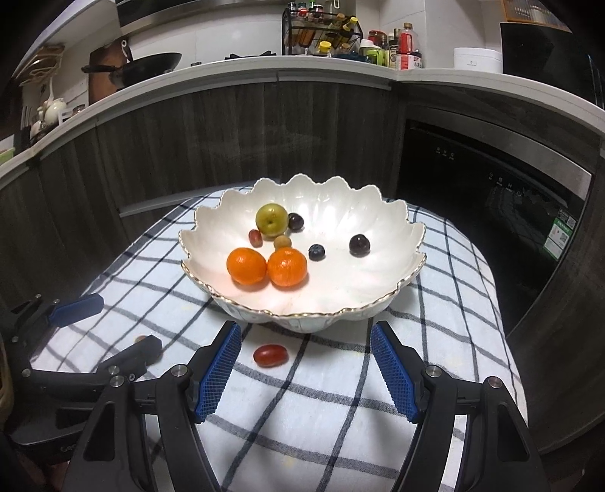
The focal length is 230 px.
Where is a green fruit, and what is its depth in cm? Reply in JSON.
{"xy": [271, 220], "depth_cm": 31.6}
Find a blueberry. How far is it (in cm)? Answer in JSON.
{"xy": [316, 252], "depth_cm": 29.4}
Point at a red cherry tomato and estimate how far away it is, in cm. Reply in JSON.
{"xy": [270, 355], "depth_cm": 18.7}
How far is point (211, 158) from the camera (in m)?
0.608
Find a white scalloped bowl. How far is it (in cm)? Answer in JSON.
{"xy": [378, 287], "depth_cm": 24.6}
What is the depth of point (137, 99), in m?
0.413
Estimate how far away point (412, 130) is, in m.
0.588
